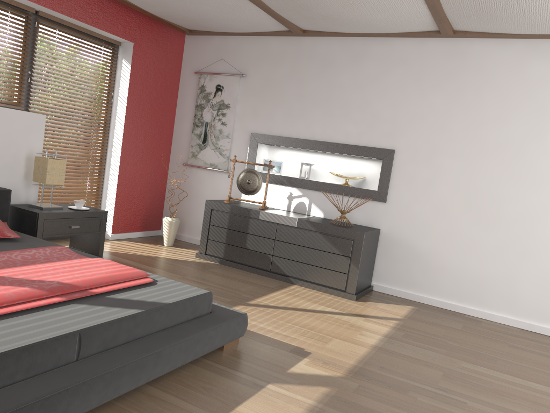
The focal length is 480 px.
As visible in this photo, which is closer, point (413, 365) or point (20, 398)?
point (20, 398)

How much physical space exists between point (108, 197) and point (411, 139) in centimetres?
321

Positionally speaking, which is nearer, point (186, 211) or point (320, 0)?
point (320, 0)

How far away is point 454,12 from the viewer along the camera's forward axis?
3.50 meters

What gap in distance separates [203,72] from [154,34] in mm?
666

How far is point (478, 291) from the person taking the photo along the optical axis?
4.21m

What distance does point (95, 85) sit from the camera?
4952mm

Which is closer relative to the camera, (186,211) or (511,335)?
(511,335)

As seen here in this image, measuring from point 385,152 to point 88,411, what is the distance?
11.4ft

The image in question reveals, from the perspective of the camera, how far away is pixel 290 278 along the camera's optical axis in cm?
442

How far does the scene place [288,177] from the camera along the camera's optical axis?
5039mm

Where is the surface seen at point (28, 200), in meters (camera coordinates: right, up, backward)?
(-2.14, 0.05, -4.12)

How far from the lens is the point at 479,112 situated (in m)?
4.19

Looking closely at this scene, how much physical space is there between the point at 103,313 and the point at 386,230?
10.1 ft

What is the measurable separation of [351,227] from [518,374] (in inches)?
70.0

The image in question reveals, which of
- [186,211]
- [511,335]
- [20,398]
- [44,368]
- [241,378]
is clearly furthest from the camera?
[186,211]

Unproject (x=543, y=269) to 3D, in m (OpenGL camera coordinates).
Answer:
(2.24, -0.53, -3.98)

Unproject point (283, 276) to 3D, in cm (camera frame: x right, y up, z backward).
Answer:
(8, -65, -446)

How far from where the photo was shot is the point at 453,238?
4303 mm

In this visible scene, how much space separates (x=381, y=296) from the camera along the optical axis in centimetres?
446

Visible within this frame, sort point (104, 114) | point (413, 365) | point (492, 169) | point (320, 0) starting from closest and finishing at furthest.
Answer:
1. point (413, 365)
2. point (320, 0)
3. point (492, 169)
4. point (104, 114)

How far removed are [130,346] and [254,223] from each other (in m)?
2.59

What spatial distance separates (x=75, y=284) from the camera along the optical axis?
2323 millimetres
